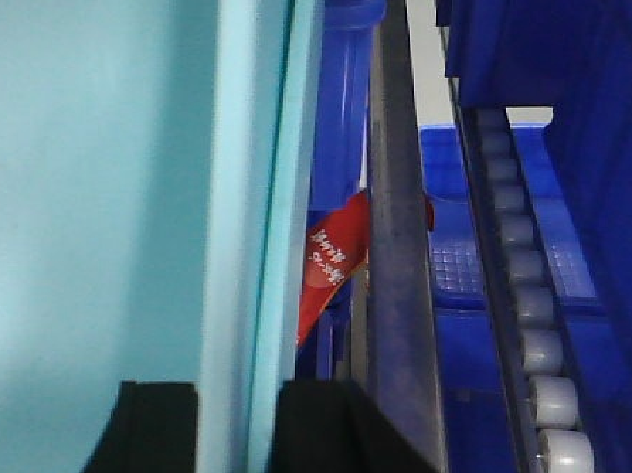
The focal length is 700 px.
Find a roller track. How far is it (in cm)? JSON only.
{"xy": [539, 390], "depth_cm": 42.1}
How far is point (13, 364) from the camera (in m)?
0.217
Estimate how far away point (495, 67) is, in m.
0.592
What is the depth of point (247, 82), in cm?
11.2
